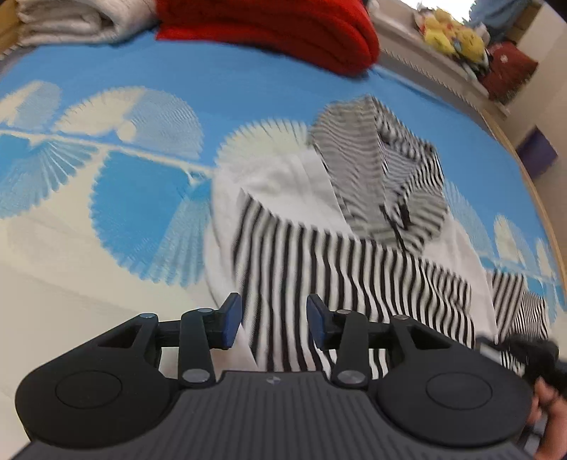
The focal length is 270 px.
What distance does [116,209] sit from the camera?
27.5 centimetres

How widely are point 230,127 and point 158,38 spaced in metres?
0.420

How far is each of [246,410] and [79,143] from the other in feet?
1.397

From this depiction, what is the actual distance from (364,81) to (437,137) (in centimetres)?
25.7

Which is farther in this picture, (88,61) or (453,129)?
(453,129)

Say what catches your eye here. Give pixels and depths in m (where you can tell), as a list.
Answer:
- folded white knit (71,21)
- folded red knit (283,32): 0.493 m

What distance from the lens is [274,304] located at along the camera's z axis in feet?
0.883

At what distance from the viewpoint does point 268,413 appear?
4.8 cm

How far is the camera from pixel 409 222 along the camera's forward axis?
1.186ft

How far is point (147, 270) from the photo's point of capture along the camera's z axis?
0.256 meters

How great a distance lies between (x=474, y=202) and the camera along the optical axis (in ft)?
1.649

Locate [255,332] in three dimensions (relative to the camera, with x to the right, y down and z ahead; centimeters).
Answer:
(-2.2, 9.5, 25.1)

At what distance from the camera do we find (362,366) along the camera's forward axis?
0.211 feet

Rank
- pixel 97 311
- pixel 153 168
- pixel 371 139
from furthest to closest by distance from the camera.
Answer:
1. pixel 371 139
2. pixel 153 168
3. pixel 97 311

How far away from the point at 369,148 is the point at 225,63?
1.182 feet

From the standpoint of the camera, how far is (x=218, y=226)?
0.286 meters

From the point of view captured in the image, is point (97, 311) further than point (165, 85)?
No

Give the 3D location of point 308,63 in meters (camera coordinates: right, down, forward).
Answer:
(0.078, -0.454, 0.579)
